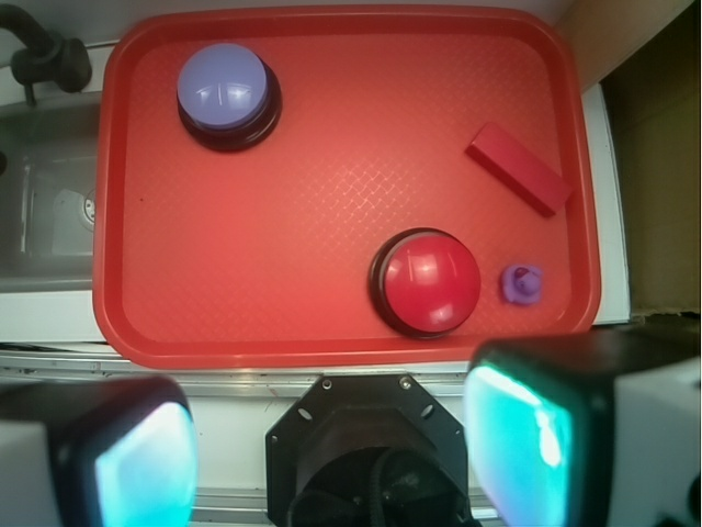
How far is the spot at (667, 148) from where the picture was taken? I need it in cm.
27.2 cm
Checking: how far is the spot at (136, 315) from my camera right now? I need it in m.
0.290 m
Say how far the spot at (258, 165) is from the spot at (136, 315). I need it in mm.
159 mm
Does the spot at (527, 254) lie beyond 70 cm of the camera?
no
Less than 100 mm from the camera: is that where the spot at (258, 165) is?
no
